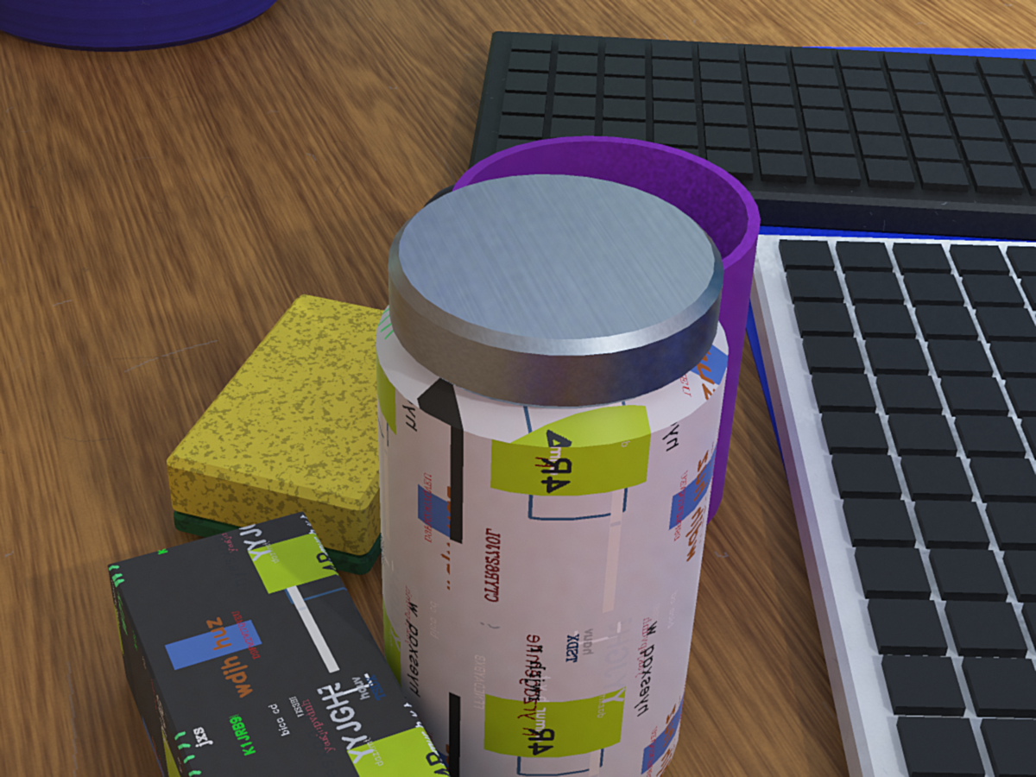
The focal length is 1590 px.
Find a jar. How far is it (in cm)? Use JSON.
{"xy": [547, 471], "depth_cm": 28.5}
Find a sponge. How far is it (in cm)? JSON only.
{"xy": [293, 437], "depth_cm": 42.2}
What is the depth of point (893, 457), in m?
0.44
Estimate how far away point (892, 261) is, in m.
0.52
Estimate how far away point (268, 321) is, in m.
0.51
